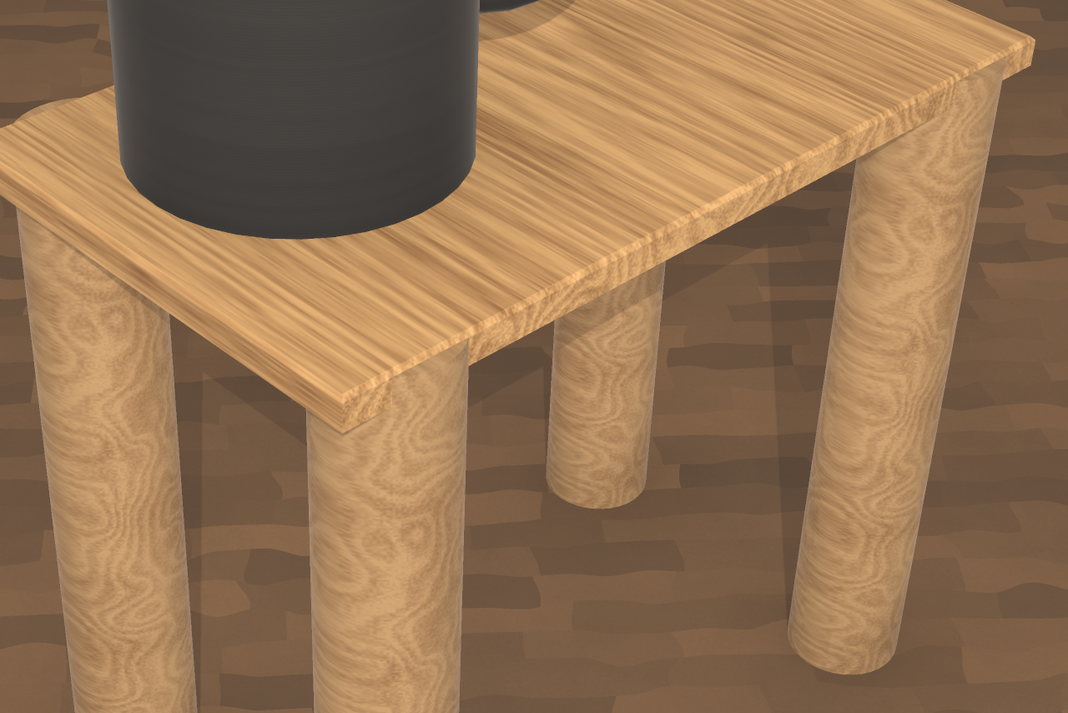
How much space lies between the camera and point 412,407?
0.357 metres

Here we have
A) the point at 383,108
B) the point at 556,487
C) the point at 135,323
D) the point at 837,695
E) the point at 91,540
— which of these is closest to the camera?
the point at 383,108

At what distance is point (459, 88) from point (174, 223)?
5.6 centimetres

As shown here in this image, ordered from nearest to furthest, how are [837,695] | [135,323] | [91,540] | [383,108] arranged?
[383,108]
[135,323]
[91,540]
[837,695]

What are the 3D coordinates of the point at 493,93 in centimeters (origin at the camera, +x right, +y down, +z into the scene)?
(-0.8, -5.2, 42.9)

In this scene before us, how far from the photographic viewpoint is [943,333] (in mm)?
484

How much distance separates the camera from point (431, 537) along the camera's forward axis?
1.231ft

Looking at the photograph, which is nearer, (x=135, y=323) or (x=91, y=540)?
(x=135, y=323)

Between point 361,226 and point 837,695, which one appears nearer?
point 361,226

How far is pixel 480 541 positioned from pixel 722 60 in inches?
7.10

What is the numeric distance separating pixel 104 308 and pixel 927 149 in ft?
0.567

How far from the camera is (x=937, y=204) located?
0.461 meters

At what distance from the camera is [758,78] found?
1.440 ft

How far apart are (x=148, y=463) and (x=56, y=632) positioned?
11.4 centimetres

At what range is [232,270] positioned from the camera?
374 millimetres

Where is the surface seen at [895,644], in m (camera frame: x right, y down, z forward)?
(0.091, 0.073, 0.545)

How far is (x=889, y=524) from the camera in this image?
20.20 inches

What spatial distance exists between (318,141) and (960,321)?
345 millimetres

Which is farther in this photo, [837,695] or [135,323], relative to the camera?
[837,695]

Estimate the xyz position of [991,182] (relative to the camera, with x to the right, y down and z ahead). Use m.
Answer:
(0.157, -0.060, 0.741)

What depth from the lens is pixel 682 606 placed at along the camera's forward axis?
0.559m

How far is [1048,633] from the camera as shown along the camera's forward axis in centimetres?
55.6

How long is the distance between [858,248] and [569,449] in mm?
132
